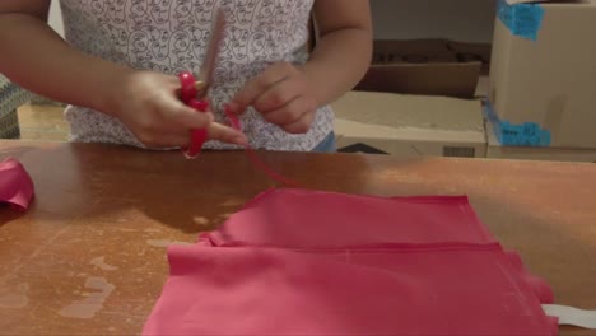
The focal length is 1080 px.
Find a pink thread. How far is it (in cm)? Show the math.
Location: (255, 154)
Endpoints: (224, 107), (292, 186)
Size in the image = sqrt((292 - 224)^2 + (186 - 107)^2) = 104 px
True size: about 13.8 cm
Depth = focal length * true size / size in the image = 1080 * 13.8 / 104 = 143.3 cm
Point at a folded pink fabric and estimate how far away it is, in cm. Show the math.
Location: (349, 222)
Endpoints: (201, 237), (479, 222)
Size in the image = sqrt((479 - 201)^2 + (237 - 222)^2) = 278 px
True size: about 31.2 cm
Depth = focal length * true size / size in the image = 1080 * 31.2 / 278 = 121.2 cm
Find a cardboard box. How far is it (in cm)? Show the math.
Location: (409, 125)
Endpoints: (336, 120), (483, 130)
Size in the image = sqrt((483 - 336)^2 + (130 - 120)^2) = 147 px
True size: about 31.9 cm
Depth = focal length * true size / size in the image = 1080 * 31.9 / 147 = 234.4 cm
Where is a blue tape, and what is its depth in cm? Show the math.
Location: (517, 131)
Endpoints: (484, 113), (549, 144)
Size in the image = sqrt((549 - 484)^2 + (144 - 113)^2) = 72 px
True size: about 15.4 cm
Depth = focal length * true size / size in the image = 1080 * 15.4 / 72 = 231.0 cm
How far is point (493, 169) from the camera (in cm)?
138.2
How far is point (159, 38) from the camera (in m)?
1.47
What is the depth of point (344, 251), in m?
1.16
